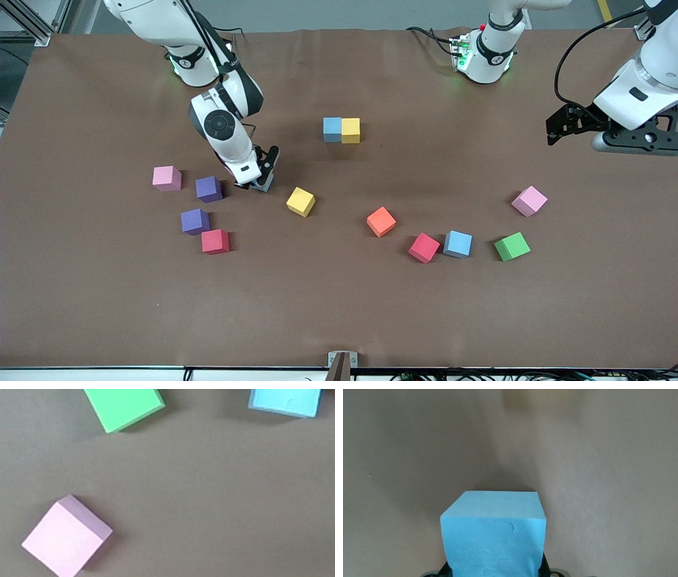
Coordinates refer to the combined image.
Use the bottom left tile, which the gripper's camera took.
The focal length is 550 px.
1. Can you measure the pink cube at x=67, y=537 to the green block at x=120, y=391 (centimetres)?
15.4 cm.
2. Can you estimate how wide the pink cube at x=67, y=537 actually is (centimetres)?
6.3 cm.
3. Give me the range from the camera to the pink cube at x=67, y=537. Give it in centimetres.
54.8 cm.
